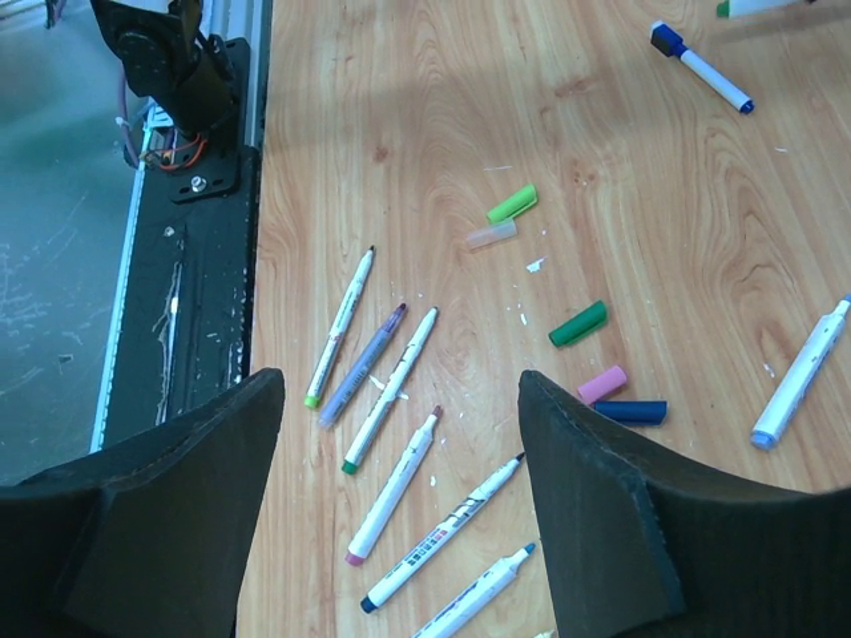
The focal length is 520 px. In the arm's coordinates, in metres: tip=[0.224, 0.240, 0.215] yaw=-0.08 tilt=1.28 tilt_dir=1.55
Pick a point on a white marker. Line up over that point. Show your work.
White marker: at (778, 412)
Going straight down, the gripper lands at: (476, 469)
Offset right in the image ≈ 0.178 m
Offset up in the image ≈ 0.025 m
Image right, in the arm's axes = (cos(yaw), sin(yaw)) = (cos(-0.08), sin(-0.08)) = (0.997, -0.080)
Image up, in the arm's axes = (-sin(yaw), cos(yaw)) = (0.080, 0.997)
Move = offset right × image right + offset up × image up = 0.178 × (0.997, -0.080) + 0.025 × (0.080, 0.997) = (0.179, 0.011) m
Goal = tip + move = (0.224, 0.240) + (0.179, 0.011) = (0.403, 0.251) m
Distance to move = √(0.179² + 0.011²) = 0.179 m
Already lined up (within 0.02 m)? 0.179 ≥ 0.02, so no
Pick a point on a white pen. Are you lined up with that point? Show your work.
White pen: at (391, 391)
Going straight down, the gripper lands at: (476, 469)
Offset right in the image ≈ -0.055 m
Offset up in the image ≈ 0.053 m
Image right, in the arm's axes = (cos(yaw), sin(yaw)) = (cos(-0.08), sin(-0.08)) = (0.997, -0.080)
Image up, in the arm's axes = (-sin(yaw), cos(yaw)) = (0.080, 0.997)
Move = offset right × image right + offset up × image up = -0.055 × (0.997, -0.080) + 0.053 × (0.080, 0.997) = (-0.051, 0.057) m
Goal = tip + move = (0.224, 0.240) + (-0.051, 0.057) = (0.173, 0.297) m
Distance to move = √((-0.051)² + 0.057²) = 0.076 m
Lined up (within 0.02 m)? 0.076 ≥ 0.02, so no
